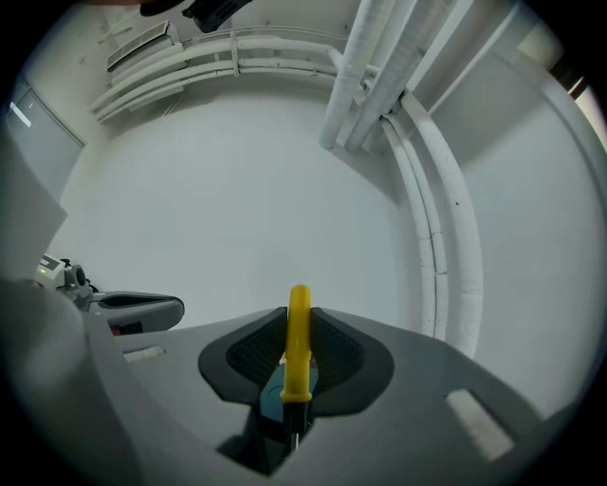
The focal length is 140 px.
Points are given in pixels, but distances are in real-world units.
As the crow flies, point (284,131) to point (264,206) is 59.1 centimeters.
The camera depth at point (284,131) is 84.6 centimeters.
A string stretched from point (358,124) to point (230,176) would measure 81.3 centimeters.
